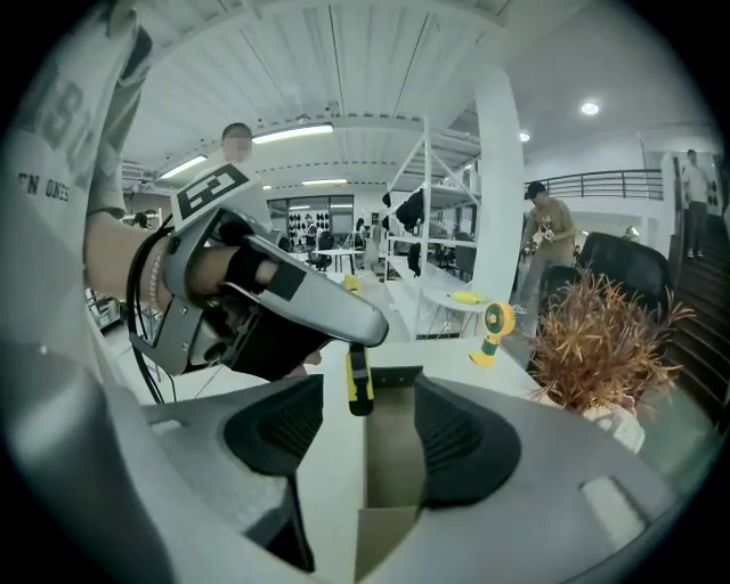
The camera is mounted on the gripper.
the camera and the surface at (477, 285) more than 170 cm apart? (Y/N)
N
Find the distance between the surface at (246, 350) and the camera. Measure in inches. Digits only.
4.7
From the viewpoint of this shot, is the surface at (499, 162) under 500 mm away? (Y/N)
N
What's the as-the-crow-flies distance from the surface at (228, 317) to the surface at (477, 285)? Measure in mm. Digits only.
1510
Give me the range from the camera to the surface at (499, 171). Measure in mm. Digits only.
867
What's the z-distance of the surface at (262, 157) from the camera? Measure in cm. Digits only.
290.3
